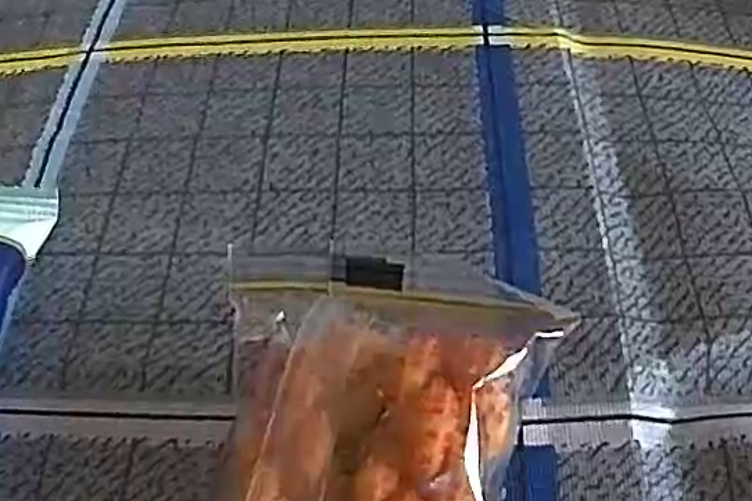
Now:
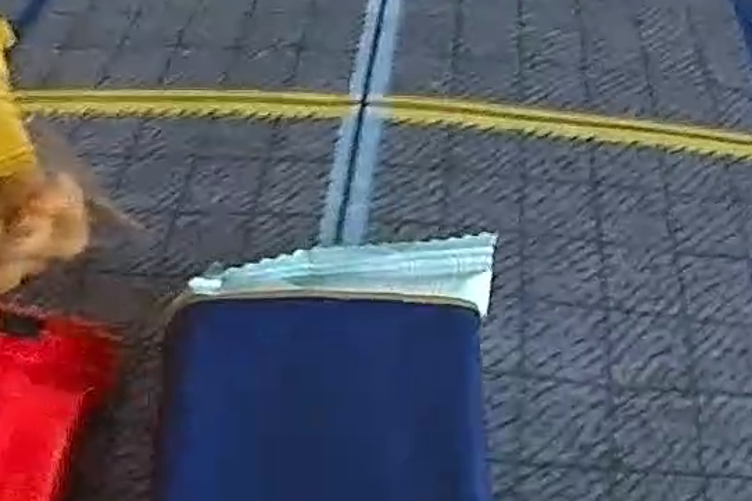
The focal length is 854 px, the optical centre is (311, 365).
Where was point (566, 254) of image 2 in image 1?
[232, 151]
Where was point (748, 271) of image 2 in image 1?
[409, 144]
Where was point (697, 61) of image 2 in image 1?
out of view
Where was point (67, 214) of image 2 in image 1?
out of view
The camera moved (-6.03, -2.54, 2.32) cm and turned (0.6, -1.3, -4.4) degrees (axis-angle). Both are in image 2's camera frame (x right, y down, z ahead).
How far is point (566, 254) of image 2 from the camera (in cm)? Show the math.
Same point in image 1: (232, 151)
Lens distortion: too large to triangulate
Depth ≈ 16.3 cm
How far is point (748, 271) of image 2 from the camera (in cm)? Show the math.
Same point in image 1: (409, 144)
Lens distortion: too large to triangulate
Depth ≈ 15.8 cm
